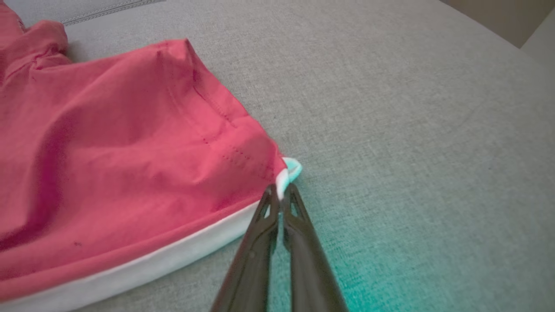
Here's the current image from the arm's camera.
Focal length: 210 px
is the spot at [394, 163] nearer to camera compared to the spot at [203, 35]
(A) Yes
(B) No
A
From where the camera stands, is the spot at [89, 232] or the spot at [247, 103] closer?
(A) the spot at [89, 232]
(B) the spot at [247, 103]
A
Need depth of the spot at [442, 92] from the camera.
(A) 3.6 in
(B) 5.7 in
B
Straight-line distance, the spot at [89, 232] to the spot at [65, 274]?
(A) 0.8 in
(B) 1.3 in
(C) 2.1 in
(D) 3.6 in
A
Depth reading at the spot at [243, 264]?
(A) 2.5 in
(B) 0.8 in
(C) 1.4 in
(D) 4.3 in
A
